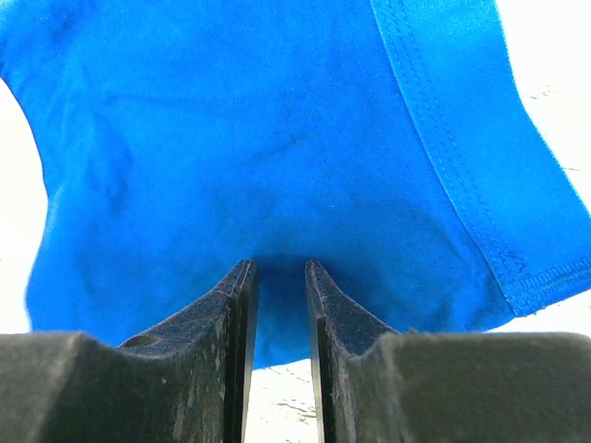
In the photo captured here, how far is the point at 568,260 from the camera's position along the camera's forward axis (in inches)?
4.52

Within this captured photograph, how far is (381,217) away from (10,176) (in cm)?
19.1

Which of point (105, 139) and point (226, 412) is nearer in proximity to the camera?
point (226, 412)

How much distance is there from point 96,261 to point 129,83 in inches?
3.14

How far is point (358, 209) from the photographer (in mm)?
134

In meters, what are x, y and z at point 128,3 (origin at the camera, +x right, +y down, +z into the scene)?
(-0.061, -0.080, 0.136)

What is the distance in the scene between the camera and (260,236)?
0.148 metres

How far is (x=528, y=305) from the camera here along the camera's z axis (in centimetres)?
12.3

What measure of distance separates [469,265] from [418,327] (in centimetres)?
3.0

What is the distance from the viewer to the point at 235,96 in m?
0.134

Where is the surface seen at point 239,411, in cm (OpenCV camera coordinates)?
(-1.6, 5.4, 10.7)

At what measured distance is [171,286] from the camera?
166 millimetres

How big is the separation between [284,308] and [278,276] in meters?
0.015

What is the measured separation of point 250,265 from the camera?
0.454ft

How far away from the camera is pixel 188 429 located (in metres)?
0.065

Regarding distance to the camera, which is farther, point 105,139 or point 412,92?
point 105,139

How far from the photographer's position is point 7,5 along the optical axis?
150 millimetres

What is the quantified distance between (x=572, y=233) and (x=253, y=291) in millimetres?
104

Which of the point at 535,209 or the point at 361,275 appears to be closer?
the point at 535,209

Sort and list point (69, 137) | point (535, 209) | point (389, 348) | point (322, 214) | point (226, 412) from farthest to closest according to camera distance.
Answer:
point (69, 137)
point (322, 214)
point (535, 209)
point (226, 412)
point (389, 348)

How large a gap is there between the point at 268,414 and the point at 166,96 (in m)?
0.155

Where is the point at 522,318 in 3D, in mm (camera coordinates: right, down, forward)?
(80, 34, 131)

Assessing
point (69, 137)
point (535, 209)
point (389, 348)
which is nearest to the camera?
point (389, 348)
